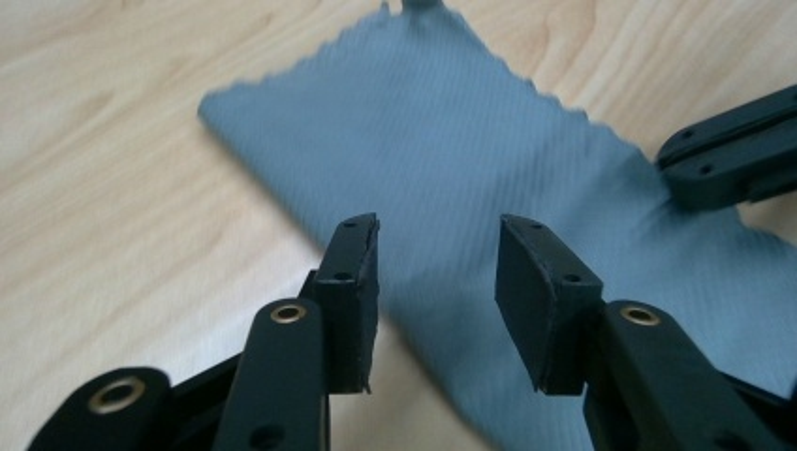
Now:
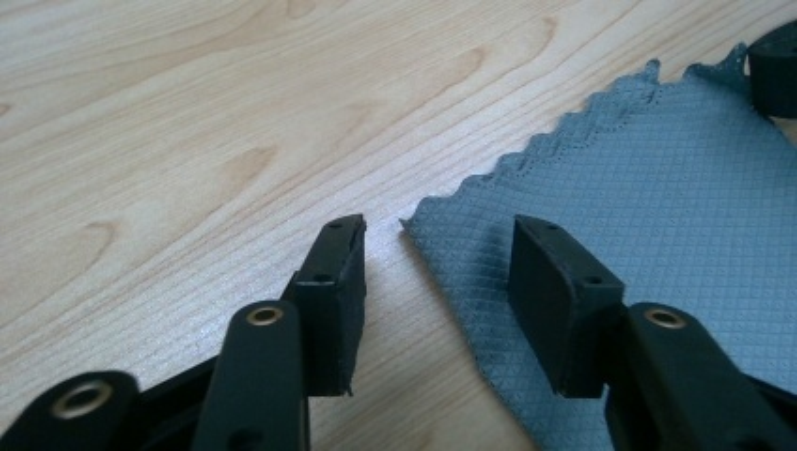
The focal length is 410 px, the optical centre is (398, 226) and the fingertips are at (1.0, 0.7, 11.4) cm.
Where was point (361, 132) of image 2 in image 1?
[179, 75]
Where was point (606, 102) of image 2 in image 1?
[352, 32]
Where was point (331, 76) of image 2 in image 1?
[156, 43]
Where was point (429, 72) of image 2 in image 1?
[230, 32]
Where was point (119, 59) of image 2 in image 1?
out of view
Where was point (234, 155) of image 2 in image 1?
[79, 103]
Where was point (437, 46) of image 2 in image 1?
[236, 15]
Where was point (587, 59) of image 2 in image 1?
[345, 10]
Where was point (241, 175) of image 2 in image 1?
[85, 115]
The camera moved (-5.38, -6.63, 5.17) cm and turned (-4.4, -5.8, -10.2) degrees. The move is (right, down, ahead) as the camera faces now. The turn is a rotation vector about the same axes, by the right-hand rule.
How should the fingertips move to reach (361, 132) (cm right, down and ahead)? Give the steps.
Match in image 1: (179, 75)
Lens distortion: small
With the camera's turn undone = (179, 75) rotated by (4.4, 5.8, 10.2) degrees = (255, 13)
Disparity in y = 13 − 132 = -119 px
Pixels from centre = 13 − 226 = -213 px
Depth = (focal length × move down − pixels from centre × move ahead) / disparity = (410 × (-6.63) − (-213) × 5.17) / (-119) = (-2718.3 − (-1101.21)) / (-119) = -1617.09 / (-119) = 13.6 cm
Right of the camera = (x − centre x) × depth / focal length = (361 − 398) × 13.6 / 410 = -1.2 cm
Down from the camera = (y − centre y) × depth / focal length = (132 − 226) × 13.6 / 410 = -3.1 cm
From the fingertips = (right, down, depth) − fingertips = (-1.2, -3.1, 13.6) − (1.0, 0.7, 11.4) = (-2.2, -3.8, 2.2) cm
Between the fingers? no
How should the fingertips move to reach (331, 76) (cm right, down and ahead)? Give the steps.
Match in image 1: (156, 43)
Lens distortion: small
With the camera's turn undone = (156, 43) rotated by (4.4, 5.8, 10.2) degrees = (238, -23)
Disparity in y = -23 − 76 = -99 px
Pixels from centre = -23 − 226 = -249 px
Depth = (focal length × move down − pixels from centre × move ahead) / disparity = (410 × (-6.63) − (-249) × 5.17) / (-99) = (-2718.3 − (-1287.33)) / (-99) = -1430.97 / (-99) = 14.5 cm
Right of the camera = (x − centre x) × depth / focal length = (331 − 398) × 14.5 / 410 = -2.4 cm
Down from the camera = (y − centre y) × depth / focal length = (76 − 226) × 14.5 / 410 = -5.3 cm
From the fingertips = (right, down, depth) − fingertips = (-2.4, -5.3, 14.5) − (1.0, 0.7, 11.4) = (-3.4, -6.0, 3.1) cm
Between the fingers? no
